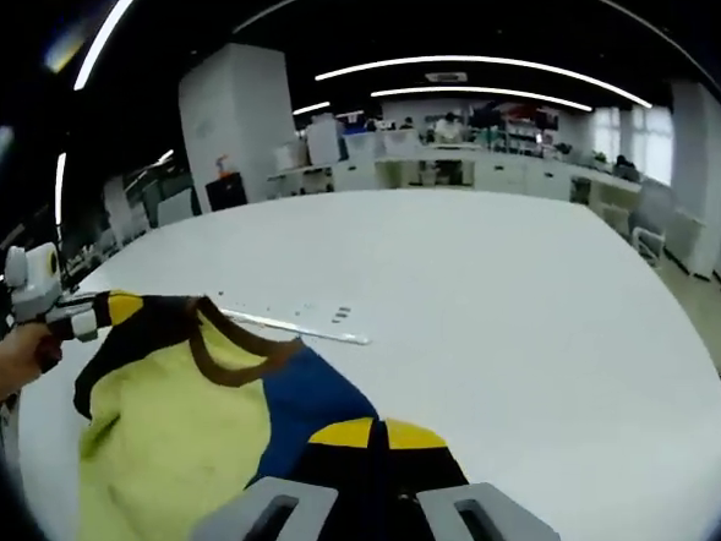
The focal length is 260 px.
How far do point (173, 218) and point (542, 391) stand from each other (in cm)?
182.7

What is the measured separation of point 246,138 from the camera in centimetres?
229.6

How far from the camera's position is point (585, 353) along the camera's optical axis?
151 mm

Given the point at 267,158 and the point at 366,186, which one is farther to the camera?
the point at 267,158

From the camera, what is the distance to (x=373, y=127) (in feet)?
13.239

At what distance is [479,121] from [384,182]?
4.549 metres

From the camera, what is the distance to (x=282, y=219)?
0.637m

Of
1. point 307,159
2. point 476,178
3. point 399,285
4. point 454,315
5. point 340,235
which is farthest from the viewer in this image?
point 307,159

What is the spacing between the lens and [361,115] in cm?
423.0

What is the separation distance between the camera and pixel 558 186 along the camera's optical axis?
147.3 cm

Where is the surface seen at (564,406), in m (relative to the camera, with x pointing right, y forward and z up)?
(0.141, 0.119, -0.090)

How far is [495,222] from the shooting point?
1.419 feet

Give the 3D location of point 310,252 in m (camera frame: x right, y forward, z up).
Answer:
(-0.079, 0.405, 0.029)

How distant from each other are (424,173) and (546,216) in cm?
445.3

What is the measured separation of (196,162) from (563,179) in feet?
11.976

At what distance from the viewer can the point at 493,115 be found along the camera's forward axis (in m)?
4.638

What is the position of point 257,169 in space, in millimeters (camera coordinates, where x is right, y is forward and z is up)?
(-1102, 2500, 1109)

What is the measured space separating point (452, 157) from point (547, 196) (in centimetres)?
80.4

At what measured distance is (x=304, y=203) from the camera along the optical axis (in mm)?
762

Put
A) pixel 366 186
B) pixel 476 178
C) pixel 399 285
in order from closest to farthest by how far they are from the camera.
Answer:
1. pixel 399 285
2. pixel 476 178
3. pixel 366 186

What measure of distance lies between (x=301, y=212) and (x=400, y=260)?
0.411 metres

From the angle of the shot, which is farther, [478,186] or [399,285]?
[478,186]

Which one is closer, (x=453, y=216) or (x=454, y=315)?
(x=454, y=315)
